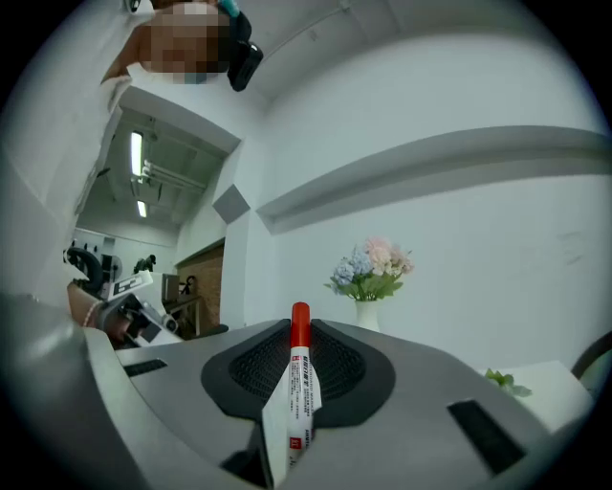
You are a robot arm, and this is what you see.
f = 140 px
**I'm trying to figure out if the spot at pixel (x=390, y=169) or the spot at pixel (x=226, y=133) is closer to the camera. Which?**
the spot at pixel (x=390, y=169)

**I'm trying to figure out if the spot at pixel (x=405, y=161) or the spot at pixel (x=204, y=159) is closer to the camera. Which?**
the spot at pixel (x=405, y=161)

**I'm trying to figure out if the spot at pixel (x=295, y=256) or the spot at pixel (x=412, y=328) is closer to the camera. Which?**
the spot at pixel (x=412, y=328)

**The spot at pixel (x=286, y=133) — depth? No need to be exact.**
around 88 cm

